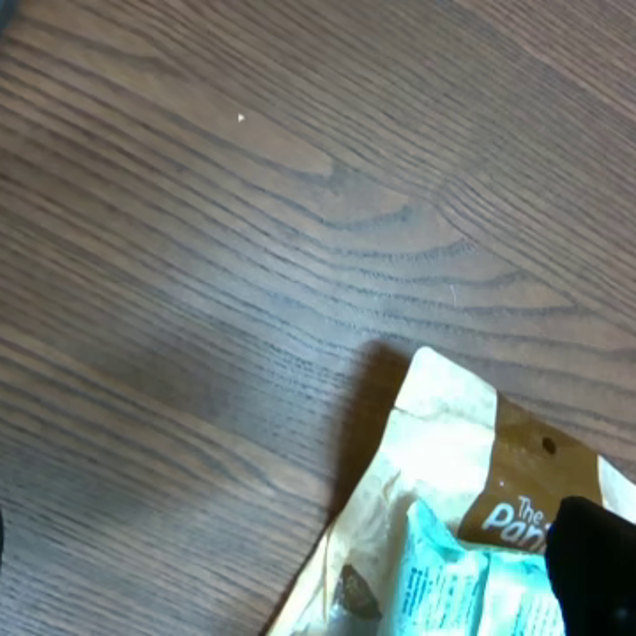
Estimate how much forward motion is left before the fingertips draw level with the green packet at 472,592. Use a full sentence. Counting only the direction the gripper points, the green packet at 472,592 is ahead of the jaw tips by 6.5 cm.
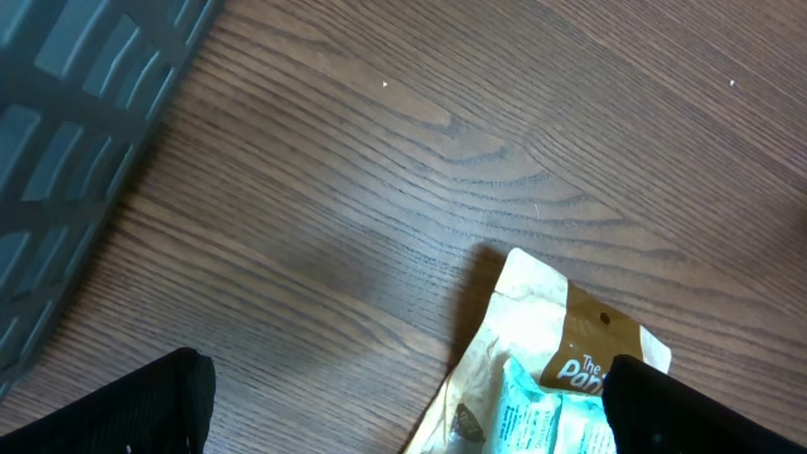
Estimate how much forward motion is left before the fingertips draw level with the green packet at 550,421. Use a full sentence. Counting only the direction the gripper points, the green packet at 550,421 is ahead of the jaw tips by 6.5 cm.
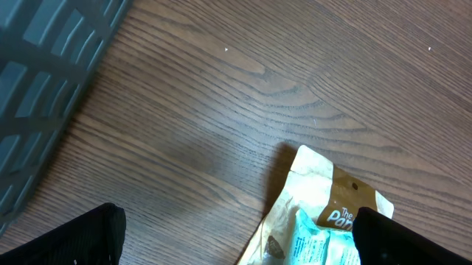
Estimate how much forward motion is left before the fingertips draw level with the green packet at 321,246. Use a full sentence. Counting only the direction the gripper points, the green packet at 321,246 is ahead of the jaw tips by 6.5 cm.
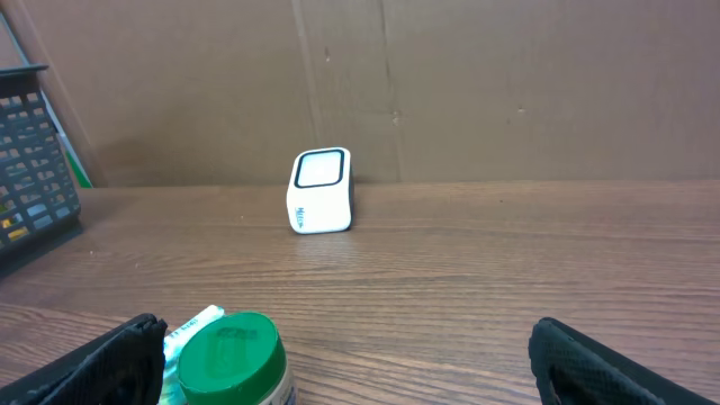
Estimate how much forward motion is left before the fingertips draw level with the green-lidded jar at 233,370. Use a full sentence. Counting only the direction the gripper points, the green-lidded jar at 233,370 is ahead of the jaw tips by 8.5 cm.
